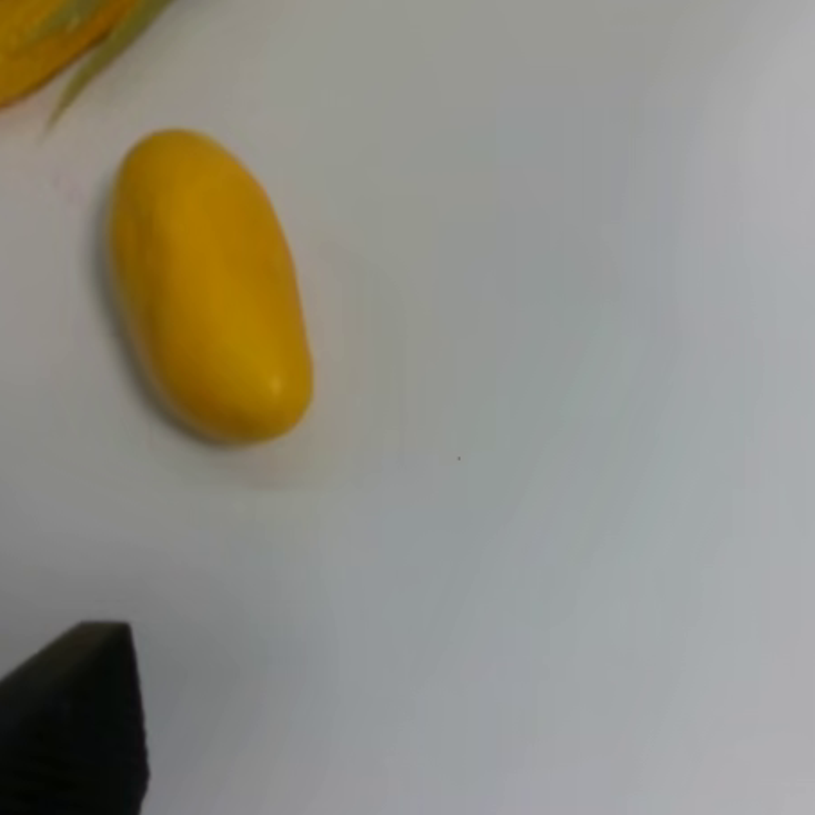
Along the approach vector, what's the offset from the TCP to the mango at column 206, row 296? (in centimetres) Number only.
22.0
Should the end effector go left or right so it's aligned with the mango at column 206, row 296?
left
